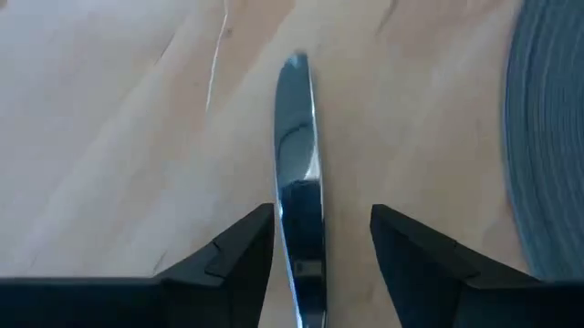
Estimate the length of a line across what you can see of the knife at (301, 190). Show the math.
Real size ≈ 2.0 cm
Edge pixels: (276, 192), (322, 189)
Size in pixels = √((322 - 276)² + (192 - 189)²) = 46 px
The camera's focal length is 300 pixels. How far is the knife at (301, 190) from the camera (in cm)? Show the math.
Distance = focal length × real size / size in pixels = 300 × 2.0 / 46 = 13.0 cm
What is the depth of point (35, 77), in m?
0.154
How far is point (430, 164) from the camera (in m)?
0.141
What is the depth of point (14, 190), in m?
0.146
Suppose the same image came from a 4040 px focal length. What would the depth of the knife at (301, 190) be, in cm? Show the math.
Distance = focal length × real size / size in pixels = 4040 × 2.0 / 46 = 175.7 cm
